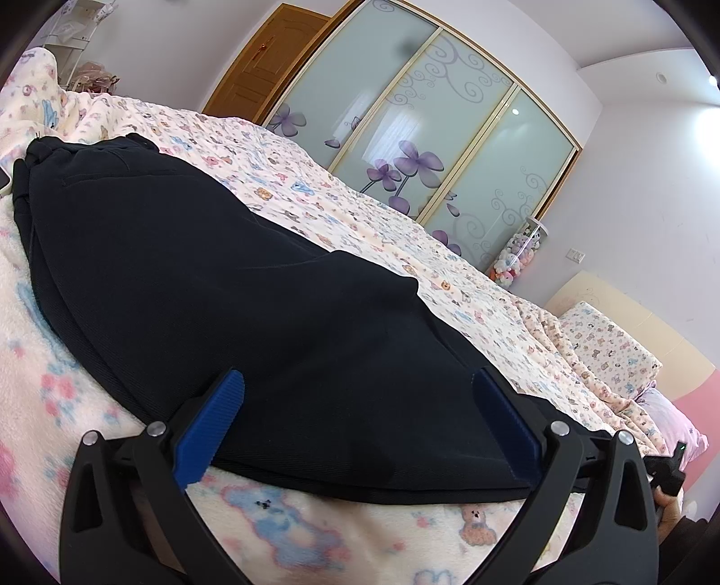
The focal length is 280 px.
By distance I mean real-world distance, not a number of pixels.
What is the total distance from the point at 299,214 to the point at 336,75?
209.3 cm

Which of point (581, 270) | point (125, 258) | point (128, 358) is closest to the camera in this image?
point (128, 358)

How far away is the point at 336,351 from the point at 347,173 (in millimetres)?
2135

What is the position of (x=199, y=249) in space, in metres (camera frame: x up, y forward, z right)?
(0.028, 0.151, -0.100)

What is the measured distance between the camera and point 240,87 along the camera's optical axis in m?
2.105

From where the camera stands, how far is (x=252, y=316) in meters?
0.139

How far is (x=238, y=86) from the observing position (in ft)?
6.906

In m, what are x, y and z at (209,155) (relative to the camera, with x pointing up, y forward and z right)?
(0.237, 0.379, -0.255)

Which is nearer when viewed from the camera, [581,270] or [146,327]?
[146,327]

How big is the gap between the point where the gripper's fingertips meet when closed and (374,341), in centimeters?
5.8

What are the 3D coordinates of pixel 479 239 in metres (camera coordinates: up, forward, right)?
(0.480, 2.215, 1.043)

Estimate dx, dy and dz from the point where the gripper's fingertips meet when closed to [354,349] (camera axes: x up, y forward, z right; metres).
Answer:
(0.001, 0.039, -0.002)

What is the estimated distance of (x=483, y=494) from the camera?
4.84 inches

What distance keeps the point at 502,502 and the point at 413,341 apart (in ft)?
0.475

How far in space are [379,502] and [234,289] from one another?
0.434 feet

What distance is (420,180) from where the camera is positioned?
2047 mm

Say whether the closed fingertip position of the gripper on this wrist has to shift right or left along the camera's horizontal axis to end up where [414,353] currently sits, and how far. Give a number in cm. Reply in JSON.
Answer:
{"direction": "right", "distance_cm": 4.2}

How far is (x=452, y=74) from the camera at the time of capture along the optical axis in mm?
1652

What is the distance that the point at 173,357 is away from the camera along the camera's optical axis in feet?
0.313

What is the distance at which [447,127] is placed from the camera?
1.853m

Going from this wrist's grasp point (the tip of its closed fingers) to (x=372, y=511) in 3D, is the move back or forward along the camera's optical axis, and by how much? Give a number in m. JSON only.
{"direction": "back", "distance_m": 0.040}

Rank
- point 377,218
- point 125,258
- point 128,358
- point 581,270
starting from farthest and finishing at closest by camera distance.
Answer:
point 581,270 > point 377,218 > point 125,258 > point 128,358

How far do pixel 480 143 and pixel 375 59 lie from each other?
1.114 metres

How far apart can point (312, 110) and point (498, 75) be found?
1.669 meters

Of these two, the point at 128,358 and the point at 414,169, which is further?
the point at 414,169

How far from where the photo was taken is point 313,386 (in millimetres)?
132

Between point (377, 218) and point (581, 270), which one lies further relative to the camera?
point (581, 270)
